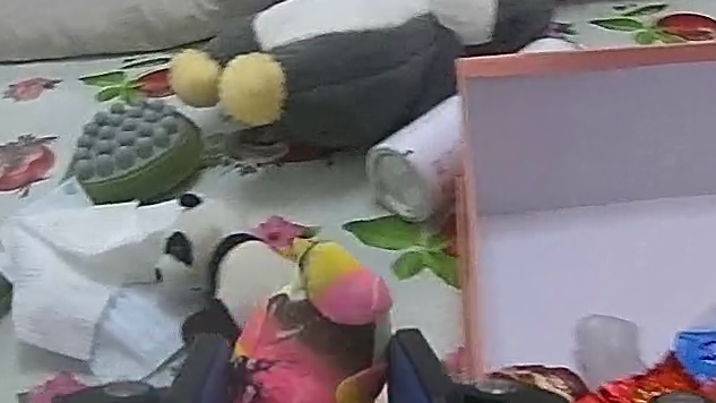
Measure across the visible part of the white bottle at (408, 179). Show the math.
True size ≈ 7.4 cm
Edges: (377, 201), (463, 144)
Apparent size = √((463 - 377)² + (201 - 144)²) = 103 px
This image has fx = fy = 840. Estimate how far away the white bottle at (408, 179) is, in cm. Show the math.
Distance = focal length × true size / apparent size = 840 × 7.4 / 103 = 60.3 cm
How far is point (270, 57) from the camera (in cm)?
58.5
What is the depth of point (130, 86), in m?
0.788
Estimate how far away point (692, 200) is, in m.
0.541
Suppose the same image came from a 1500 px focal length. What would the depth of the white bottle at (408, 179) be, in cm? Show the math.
Distance = focal length × true size / apparent size = 1500 × 7.4 / 103 = 107.8 cm
